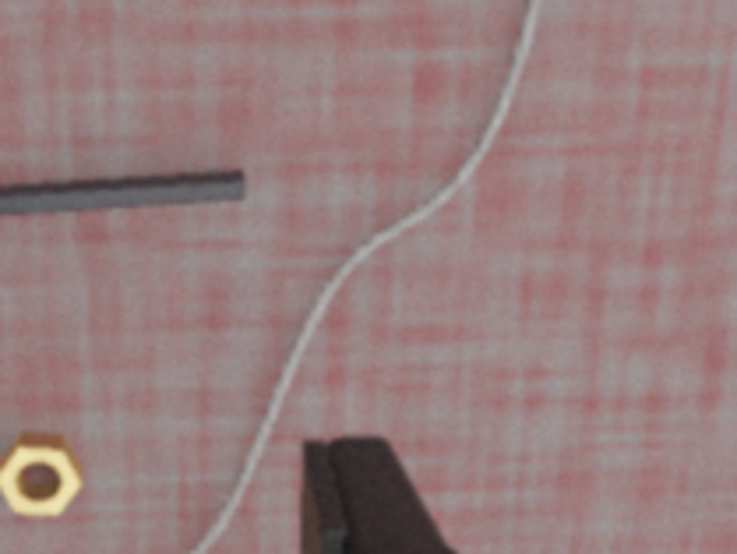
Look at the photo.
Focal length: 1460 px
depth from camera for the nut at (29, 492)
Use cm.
38.7 cm
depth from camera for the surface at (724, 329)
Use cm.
40.9 cm
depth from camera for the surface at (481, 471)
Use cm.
41.4 cm
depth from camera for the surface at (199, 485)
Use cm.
40.1 cm
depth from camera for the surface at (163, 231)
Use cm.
37.2 cm
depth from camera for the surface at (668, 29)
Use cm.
37.4 cm
